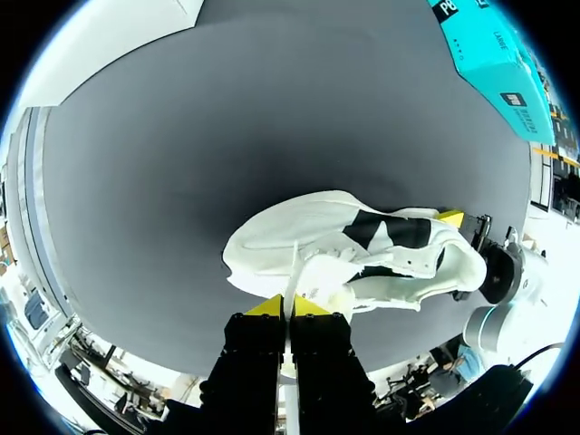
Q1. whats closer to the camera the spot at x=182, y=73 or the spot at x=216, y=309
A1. The spot at x=182, y=73 is nearer.

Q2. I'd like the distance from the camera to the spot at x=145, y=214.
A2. 19.4 cm, roughly.

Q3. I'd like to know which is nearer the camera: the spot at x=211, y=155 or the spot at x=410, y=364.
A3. The spot at x=211, y=155 is closer.

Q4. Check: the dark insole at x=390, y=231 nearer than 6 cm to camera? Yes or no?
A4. No.

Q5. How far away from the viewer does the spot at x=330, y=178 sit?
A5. 19.7 cm.

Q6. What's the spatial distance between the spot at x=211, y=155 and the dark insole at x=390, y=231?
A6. It comes to 19.0 cm.

